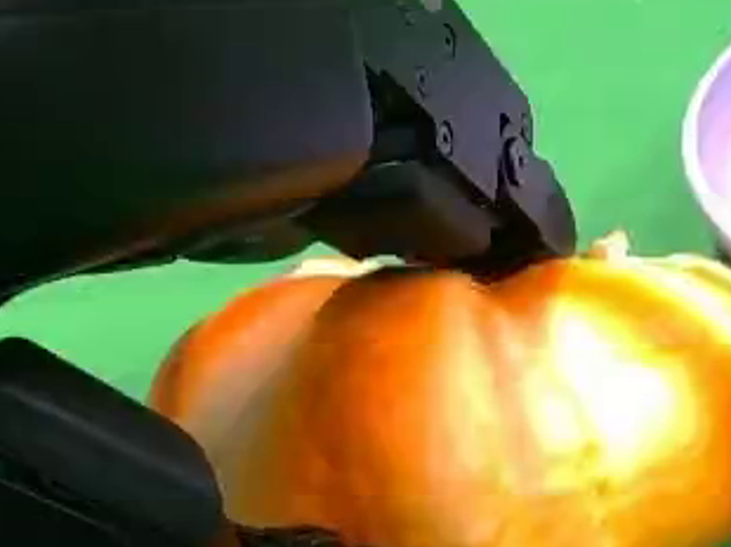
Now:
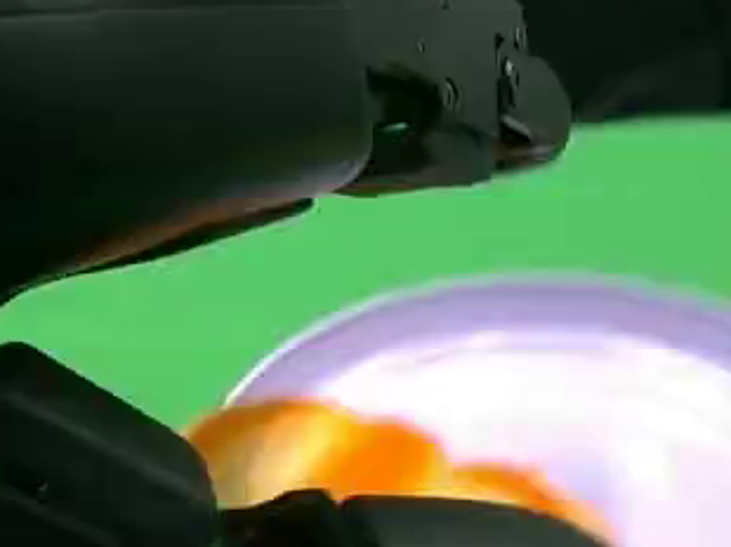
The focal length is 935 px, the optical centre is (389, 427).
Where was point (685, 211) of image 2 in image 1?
out of view
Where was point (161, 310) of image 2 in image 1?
[596, 43]
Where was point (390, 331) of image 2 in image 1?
out of view
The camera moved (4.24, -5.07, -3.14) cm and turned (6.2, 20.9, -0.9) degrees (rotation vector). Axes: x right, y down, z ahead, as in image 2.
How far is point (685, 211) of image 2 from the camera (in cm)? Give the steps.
Same point in image 1: out of view, so can't triangulate
Depth by eye ≈ 43.4 cm
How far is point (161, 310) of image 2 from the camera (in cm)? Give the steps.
Same point in image 1: (596, 43)
Lens distortion: small
Without the rotation = (596, 43) rotated by (-6.2, -20.9, 0.9) degrees = (254, 162)
Shift in y = 162 − 310 = -148 px
Pixels from centre = 162 − 427 = -265 px
Depth = (focal length × move down − pixels from centre × move ahead) / shift = (935 × (-5.07) − (-265) × (-3.14)) / (-148) = (-4740.45 − 832.1) / (-148) = -5572.55 / (-148) = 37.7 cm
